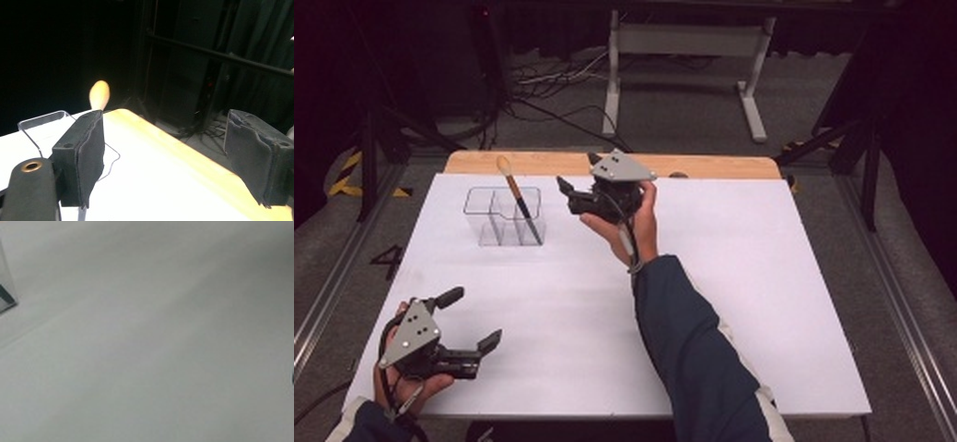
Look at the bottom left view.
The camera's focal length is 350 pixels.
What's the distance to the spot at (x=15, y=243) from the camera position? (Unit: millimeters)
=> 387 millimeters
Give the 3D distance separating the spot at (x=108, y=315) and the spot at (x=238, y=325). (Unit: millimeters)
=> 96 millimeters
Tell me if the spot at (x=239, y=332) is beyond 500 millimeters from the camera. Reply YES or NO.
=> NO
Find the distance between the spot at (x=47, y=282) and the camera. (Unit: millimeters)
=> 315 millimeters
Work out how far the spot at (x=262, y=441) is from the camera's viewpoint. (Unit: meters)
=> 0.184 meters
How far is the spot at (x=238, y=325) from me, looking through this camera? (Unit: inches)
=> 10.2 inches
